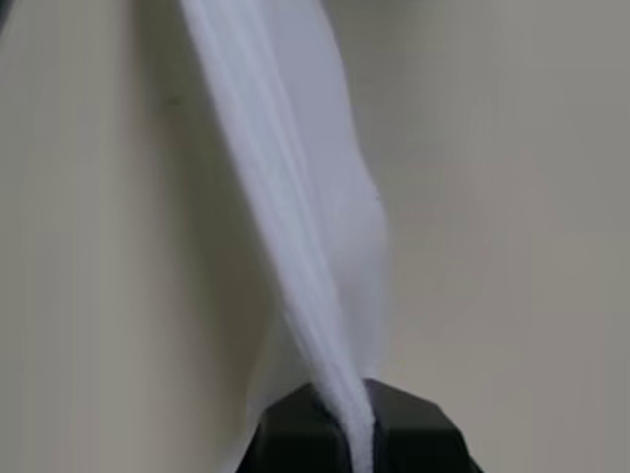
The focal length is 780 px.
Checking point (289,414) against point (32,76), the farther from the camera turns out to be point (32,76).
The camera sees point (72,140) at a depth of 7.1 in.
Of point (90,30) and point (171,356), the camera is farther from point (90,30).
Point (142,68) appears at a camera distance of 7.7 in.
The distance of point (90,30) from point (72,140) is about 1.3 in.
Measured from the camera, point (289,426) is 2.9 in away.
The segment joining point (289,414) and point (142,68) has a length of 5.4 in.
